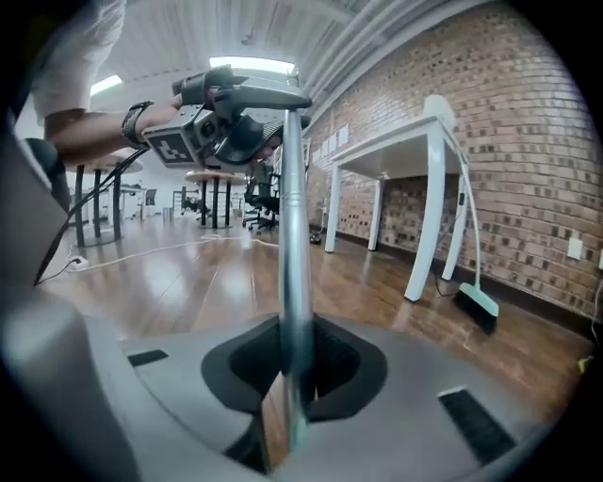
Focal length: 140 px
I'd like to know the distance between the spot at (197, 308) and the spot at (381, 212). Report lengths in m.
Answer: I'd say 1.445 m.
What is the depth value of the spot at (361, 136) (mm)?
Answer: 1350 mm or so.
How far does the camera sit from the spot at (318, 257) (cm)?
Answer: It's about 95.2 cm away.
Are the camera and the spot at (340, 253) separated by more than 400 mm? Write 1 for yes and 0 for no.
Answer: 1
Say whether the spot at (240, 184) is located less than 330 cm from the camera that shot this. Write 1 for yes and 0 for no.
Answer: 1
